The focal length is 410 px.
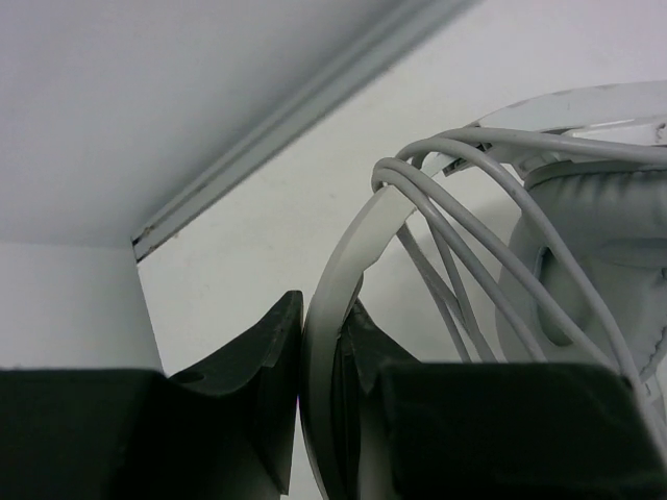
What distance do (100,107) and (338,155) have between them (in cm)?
23.0

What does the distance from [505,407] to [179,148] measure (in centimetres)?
50.0

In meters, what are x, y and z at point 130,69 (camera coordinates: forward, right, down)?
(0.356, -0.182, -0.165)

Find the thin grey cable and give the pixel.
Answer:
[448,208]

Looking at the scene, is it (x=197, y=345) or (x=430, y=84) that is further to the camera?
(x=197, y=345)

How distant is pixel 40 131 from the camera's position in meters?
0.384

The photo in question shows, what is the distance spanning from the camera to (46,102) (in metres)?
0.358

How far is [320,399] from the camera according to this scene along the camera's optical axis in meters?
0.106

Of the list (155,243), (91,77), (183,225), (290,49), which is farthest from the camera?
(155,243)

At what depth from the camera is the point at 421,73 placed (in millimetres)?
341

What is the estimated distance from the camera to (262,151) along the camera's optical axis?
44.0 centimetres

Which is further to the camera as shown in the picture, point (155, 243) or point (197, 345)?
point (155, 243)

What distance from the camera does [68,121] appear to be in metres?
0.384

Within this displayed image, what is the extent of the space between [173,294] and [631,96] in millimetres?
487

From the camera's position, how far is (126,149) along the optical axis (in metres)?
0.443

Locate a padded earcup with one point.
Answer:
(599, 234)

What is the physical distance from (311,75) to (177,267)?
0.272 m

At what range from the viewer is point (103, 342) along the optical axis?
1.822 ft

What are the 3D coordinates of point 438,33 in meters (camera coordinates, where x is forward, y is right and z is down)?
(0.336, 0.085, -0.184)
